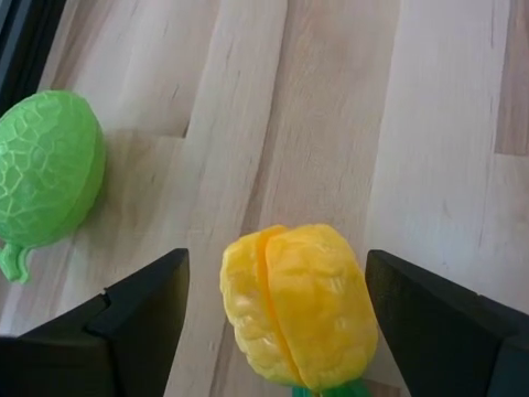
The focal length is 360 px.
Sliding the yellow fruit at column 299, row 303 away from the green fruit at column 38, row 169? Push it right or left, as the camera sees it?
Right
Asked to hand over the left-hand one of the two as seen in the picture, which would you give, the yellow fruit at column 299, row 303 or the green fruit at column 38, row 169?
The green fruit
